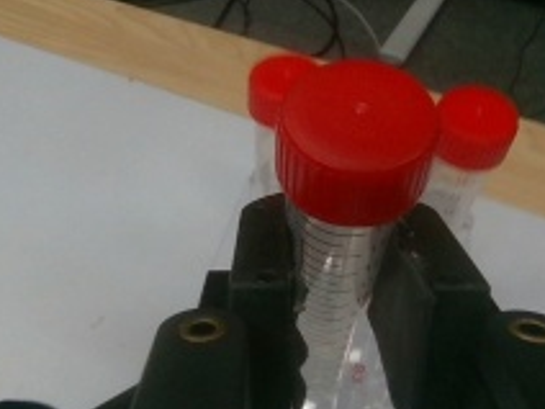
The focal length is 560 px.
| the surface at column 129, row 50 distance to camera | 15.9 in |
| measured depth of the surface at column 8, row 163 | 11.9 in |
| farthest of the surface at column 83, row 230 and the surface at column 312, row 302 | The surface at column 83, row 230 |
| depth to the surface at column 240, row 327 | 2.8 in |
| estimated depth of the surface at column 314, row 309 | 3.6 in |
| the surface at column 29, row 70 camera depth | 14.0 in |
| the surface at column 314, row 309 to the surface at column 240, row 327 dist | 0.9 in |
